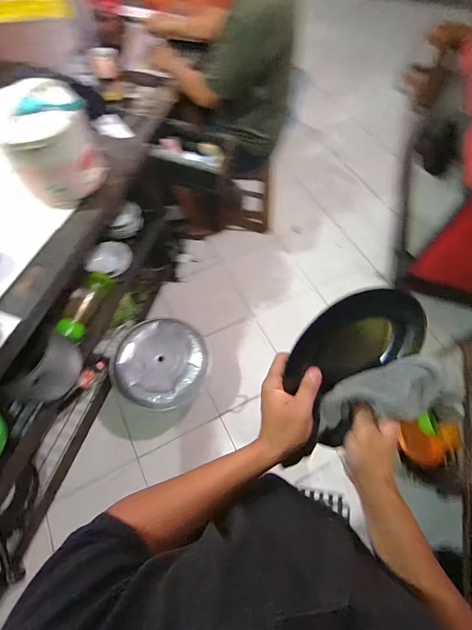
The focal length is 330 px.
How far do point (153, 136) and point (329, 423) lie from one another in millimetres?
1549

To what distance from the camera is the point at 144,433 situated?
153.4 cm

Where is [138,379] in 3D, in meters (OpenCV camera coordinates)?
(-0.415, 0.274, 1.370)

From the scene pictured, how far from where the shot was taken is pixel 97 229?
3.702 ft

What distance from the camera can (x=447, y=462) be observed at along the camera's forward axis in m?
1.447

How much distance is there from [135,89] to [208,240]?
89.6 centimetres

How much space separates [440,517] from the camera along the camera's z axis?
4.151ft

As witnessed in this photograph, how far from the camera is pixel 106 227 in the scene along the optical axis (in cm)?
120.3

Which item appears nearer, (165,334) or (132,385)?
(132,385)

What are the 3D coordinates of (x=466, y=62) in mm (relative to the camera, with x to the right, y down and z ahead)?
(1350, -1479, 1928)

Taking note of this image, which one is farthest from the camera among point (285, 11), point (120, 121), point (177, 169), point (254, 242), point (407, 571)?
point (254, 242)

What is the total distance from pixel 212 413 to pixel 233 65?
155.6 cm

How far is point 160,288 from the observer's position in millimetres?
1845

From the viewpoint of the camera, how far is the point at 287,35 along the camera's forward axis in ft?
4.278

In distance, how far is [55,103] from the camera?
885 mm

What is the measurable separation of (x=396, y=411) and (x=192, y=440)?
1259mm

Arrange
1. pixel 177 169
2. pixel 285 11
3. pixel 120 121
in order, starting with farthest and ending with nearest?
1. pixel 177 169
2. pixel 120 121
3. pixel 285 11

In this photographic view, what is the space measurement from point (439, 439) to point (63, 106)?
6.189 feet

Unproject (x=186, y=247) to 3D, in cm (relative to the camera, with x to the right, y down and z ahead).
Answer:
(-32.0, -43.8, 209.1)

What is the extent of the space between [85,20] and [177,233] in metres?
1.109

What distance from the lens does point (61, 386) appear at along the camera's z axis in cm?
108.9

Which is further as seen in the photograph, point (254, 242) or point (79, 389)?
point (254, 242)

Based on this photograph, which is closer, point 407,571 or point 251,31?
point 407,571
